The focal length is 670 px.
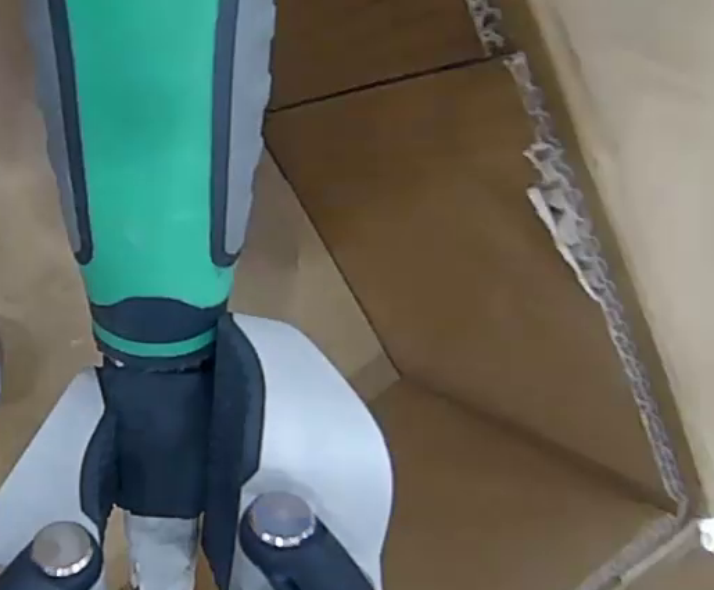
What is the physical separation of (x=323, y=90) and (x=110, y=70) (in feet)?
0.522

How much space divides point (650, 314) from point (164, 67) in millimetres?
149

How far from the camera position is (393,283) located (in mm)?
283

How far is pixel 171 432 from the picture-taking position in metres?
0.106

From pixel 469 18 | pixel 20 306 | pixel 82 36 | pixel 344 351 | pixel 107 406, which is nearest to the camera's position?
pixel 82 36

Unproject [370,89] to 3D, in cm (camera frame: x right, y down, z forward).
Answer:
(0.3, -5.6, 20.5)

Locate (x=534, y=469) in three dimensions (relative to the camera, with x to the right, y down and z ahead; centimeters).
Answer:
(6.1, 6.6, 25.3)

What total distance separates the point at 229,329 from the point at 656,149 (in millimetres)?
116

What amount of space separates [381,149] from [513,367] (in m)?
0.087

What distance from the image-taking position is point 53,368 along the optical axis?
0.875ft

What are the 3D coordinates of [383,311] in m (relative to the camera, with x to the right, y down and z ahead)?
(0.010, 0.014, 0.312)

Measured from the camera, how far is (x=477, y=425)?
28.7 centimetres

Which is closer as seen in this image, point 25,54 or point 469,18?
point 469,18

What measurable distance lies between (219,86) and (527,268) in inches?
5.46

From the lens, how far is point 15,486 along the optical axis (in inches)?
3.45

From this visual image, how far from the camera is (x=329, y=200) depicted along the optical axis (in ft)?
0.916

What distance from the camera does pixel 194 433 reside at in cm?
10.8

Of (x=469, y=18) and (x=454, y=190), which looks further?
(x=454, y=190)

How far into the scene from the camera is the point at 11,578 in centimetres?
7.1

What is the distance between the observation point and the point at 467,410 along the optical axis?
29.7 centimetres

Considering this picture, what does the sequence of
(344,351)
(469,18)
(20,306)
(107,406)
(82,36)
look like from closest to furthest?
(82,36), (107,406), (469,18), (20,306), (344,351)

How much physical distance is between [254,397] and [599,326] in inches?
4.87
